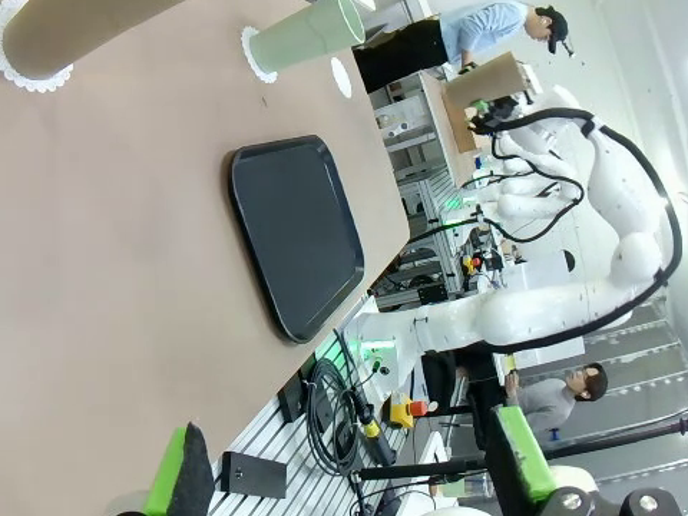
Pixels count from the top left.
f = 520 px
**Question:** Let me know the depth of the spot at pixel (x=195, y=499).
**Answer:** 0.109 m.

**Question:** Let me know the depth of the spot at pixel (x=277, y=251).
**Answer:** 0.667 m.

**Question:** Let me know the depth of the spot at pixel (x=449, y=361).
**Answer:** 2.649 m.

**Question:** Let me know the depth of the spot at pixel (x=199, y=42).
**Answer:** 0.609 m.

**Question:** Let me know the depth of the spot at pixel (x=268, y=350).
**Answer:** 0.604 m.

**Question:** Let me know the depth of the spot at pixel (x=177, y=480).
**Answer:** 0.102 m.

